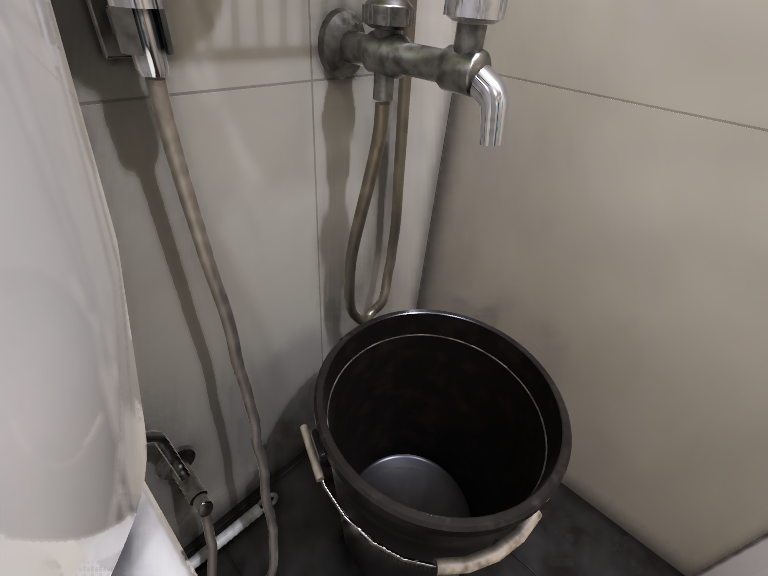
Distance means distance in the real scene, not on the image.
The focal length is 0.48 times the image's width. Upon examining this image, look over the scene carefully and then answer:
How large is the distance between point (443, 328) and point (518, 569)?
390mm

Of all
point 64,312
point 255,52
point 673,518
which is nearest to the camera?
point 64,312

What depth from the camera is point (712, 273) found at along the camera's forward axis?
0.406 meters

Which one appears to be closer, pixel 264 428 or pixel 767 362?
pixel 767 362

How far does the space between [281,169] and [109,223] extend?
22.4 cm

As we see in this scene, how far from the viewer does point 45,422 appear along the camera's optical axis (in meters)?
0.131

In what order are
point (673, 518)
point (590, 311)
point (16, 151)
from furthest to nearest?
point (673, 518), point (590, 311), point (16, 151)

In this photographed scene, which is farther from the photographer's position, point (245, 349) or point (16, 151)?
point (245, 349)

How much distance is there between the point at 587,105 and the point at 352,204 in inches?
11.33

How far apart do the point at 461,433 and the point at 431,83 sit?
1.691ft

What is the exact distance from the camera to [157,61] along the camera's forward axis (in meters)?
0.227

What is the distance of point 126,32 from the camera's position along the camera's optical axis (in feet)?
0.692

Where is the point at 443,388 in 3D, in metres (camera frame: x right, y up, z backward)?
(0.092, -0.156, -0.594)

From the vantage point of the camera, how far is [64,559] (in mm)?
158

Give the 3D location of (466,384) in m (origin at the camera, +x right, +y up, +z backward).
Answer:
(0.123, -0.144, -0.569)

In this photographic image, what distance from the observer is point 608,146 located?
42.4cm

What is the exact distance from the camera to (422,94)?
48.2cm

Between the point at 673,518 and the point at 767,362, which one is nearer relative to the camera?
the point at 767,362

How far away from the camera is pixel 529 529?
39.7 centimetres

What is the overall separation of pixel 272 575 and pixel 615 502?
1.763ft

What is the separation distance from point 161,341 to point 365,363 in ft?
0.825

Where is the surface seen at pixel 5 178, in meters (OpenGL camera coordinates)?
(-0.103, 0.030, -0.104)

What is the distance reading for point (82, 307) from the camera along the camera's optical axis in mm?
142
